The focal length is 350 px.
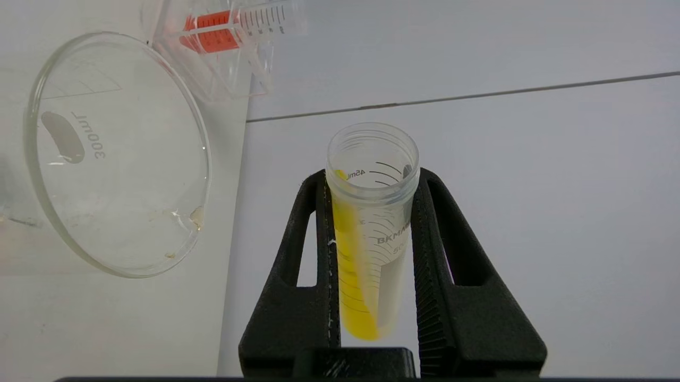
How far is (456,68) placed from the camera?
0.43m

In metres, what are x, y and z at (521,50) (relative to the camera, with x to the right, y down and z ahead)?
(0.218, -0.177, 0.419)

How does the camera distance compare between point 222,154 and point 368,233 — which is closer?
point 368,233

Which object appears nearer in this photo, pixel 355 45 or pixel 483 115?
pixel 483 115

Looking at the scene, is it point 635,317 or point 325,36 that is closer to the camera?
point 635,317

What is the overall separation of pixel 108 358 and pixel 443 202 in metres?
0.23

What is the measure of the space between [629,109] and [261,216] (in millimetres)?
422

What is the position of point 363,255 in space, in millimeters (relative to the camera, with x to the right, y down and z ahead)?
(6, 19, 107)

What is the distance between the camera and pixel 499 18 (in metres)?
0.44

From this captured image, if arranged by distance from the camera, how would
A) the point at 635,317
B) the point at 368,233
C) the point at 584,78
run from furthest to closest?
the point at 584,78, the point at 635,317, the point at 368,233

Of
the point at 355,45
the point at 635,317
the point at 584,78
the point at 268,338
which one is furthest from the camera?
the point at 355,45

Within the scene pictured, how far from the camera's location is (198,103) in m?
0.34

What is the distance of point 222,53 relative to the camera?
303mm

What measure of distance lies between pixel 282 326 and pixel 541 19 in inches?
20.10

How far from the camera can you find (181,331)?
288mm

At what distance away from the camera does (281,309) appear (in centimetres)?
6.6

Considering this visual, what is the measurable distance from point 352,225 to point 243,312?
0.31 m

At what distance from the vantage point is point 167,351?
26.9 centimetres

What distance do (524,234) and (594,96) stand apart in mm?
182

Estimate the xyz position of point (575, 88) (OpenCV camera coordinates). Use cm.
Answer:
(26.4, -12.2, 38.9)

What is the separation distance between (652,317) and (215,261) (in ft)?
1.33

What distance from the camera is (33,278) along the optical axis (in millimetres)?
175

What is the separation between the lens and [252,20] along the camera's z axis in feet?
0.92
